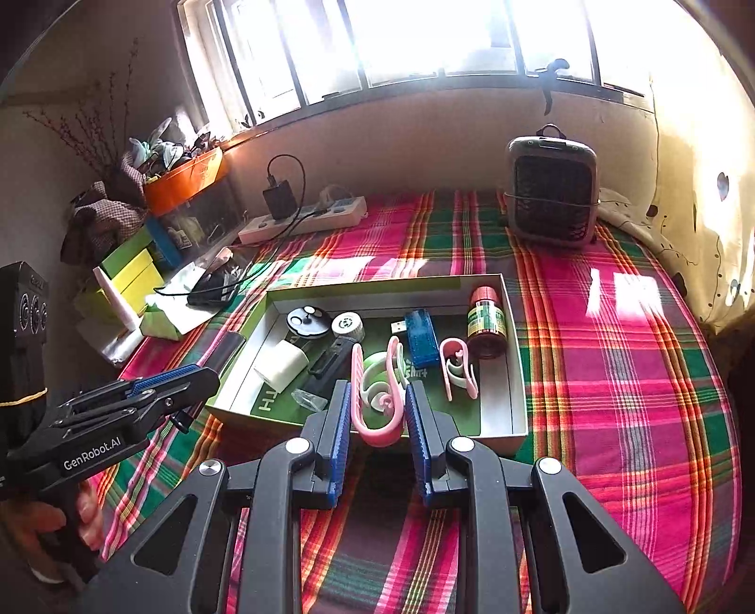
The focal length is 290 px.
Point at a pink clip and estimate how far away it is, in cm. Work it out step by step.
Position in the image: (454, 353)
Opposite edges: (442, 372), (471, 366)
Apparent size = √((471 − 442)² + (372 − 366)²) = 30 px
Real size ≈ 2.2 cm
Distance from the camera = focal length × real size / apparent size = 290 × 2.2 / 30 = 21.3 cm
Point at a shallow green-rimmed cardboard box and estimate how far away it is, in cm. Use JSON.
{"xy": [494, 418], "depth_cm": 18.3}
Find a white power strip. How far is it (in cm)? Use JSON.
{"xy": [344, 214], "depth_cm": 45.5}
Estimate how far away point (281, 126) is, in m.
0.503
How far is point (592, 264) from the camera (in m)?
0.276
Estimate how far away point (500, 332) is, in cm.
20.1
